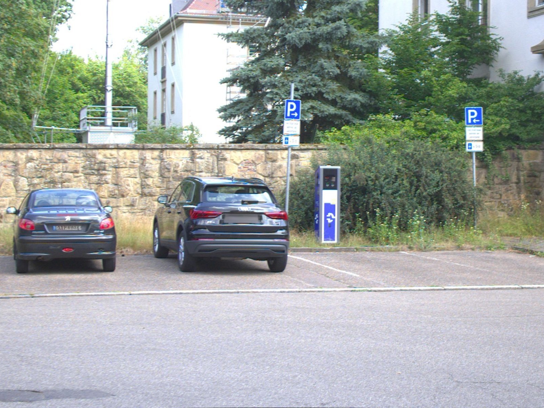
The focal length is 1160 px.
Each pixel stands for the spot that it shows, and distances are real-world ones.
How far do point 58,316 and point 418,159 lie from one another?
551 inches

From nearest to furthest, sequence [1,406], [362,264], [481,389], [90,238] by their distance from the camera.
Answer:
[1,406]
[481,389]
[90,238]
[362,264]

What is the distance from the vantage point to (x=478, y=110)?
2676 cm

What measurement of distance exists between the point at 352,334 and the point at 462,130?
18087 millimetres

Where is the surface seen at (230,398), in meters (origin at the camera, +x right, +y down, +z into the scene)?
(-0.28, 1.28, 7.73)

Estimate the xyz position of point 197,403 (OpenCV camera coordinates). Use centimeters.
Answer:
(-49, 129, 756)

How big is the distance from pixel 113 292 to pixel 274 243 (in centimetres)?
356

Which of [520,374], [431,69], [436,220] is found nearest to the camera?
[520,374]

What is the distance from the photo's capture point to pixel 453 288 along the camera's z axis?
17.4 metres

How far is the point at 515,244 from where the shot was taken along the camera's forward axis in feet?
82.4

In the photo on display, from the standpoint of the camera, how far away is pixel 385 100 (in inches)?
1168

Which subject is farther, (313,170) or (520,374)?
(313,170)

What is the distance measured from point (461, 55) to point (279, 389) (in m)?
24.7

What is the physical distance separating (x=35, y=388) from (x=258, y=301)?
6.87 m

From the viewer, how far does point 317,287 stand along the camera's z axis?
17.2m

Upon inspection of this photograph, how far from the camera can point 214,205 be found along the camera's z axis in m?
19.0

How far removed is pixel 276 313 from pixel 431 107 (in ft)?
54.8

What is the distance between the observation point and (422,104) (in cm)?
2989

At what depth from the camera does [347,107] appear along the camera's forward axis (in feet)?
95.7

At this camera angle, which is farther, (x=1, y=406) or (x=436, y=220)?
(x=436, y=220)

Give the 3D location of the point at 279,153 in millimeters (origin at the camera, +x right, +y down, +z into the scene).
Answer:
(190, -1188, 27546)

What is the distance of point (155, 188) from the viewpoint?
26.9 m

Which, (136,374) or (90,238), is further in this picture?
(90,238)
